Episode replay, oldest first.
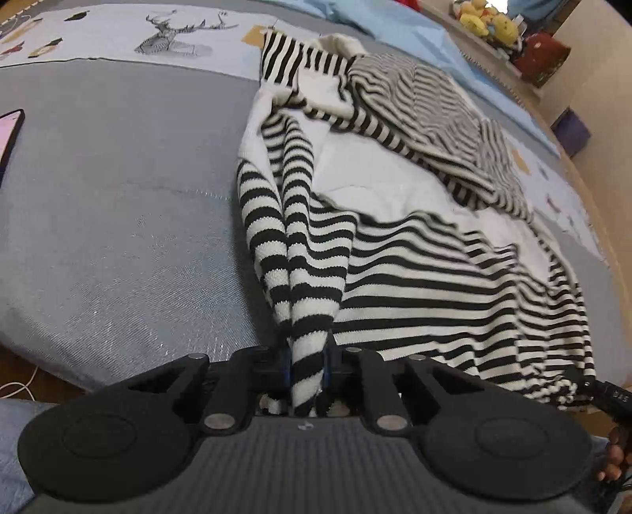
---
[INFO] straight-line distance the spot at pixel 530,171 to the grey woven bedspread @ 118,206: 827 millimeters
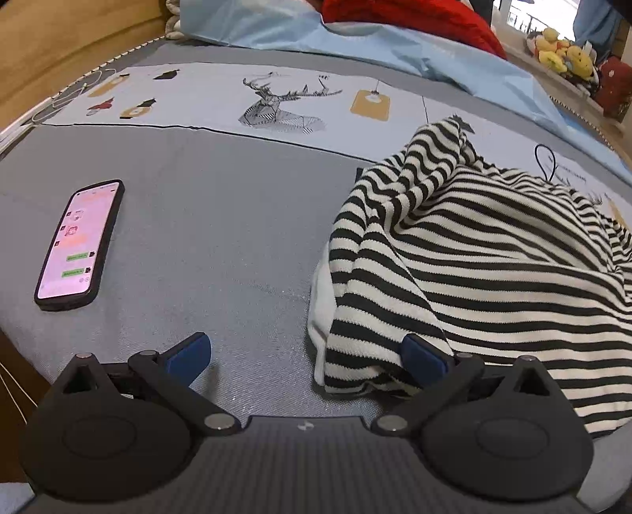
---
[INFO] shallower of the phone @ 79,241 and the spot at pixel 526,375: The spot at pixel 526,375
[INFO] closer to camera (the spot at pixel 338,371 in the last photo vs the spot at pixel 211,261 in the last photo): The spot at pixel 338,371 in the last photo
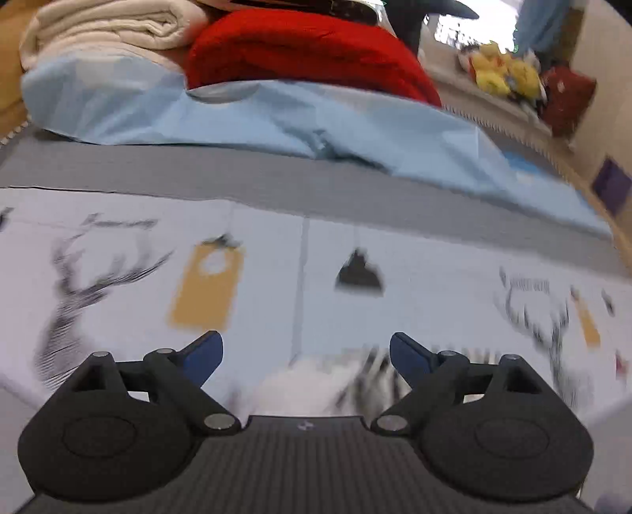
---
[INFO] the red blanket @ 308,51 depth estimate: 468 millimeters
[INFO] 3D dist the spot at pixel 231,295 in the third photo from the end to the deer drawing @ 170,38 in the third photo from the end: 437 millimeters
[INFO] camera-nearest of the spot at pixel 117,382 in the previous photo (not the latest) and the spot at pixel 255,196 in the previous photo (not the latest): The spot at pixel 117,382 in the previous photo (not the latest)
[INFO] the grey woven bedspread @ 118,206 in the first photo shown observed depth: 193 millimeters
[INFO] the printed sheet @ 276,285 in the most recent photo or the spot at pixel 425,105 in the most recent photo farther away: The spot at pixel 425,105 in the most recent photo
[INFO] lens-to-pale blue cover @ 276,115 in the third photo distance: 528 millimeters
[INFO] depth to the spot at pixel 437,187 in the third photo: 536 millimeters
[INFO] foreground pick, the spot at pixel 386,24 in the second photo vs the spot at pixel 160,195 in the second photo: The spot at pixel 160,195 in the second photo
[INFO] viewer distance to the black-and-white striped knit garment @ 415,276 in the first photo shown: 232 millimeters
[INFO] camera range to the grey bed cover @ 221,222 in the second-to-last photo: 271 millimeters
